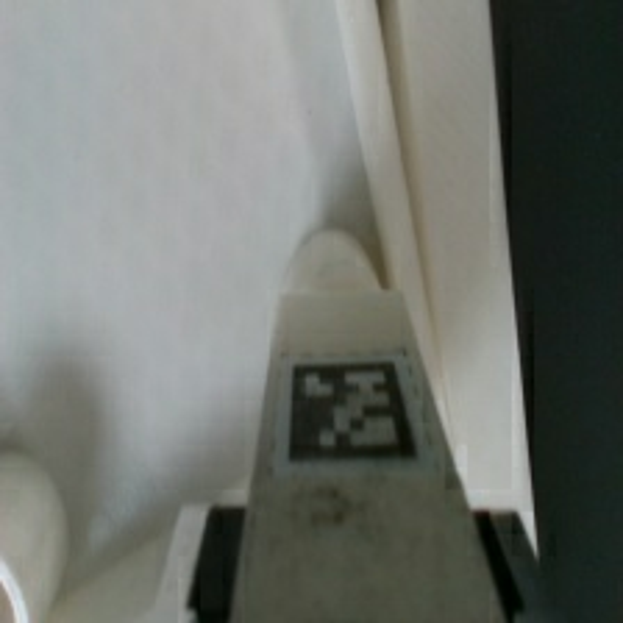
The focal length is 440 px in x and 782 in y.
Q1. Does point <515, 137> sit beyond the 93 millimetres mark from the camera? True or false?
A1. true

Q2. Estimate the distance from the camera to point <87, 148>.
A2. roughly 130 millimetres

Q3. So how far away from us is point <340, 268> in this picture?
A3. roughly 122 millimetres

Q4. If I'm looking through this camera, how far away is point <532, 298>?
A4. roughly 145 millimetres

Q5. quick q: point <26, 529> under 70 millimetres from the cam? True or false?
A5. false

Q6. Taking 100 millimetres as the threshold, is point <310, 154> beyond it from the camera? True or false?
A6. true

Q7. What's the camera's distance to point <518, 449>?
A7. roughly 123 millimetres

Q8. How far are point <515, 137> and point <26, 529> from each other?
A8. roughly 157 millimetres

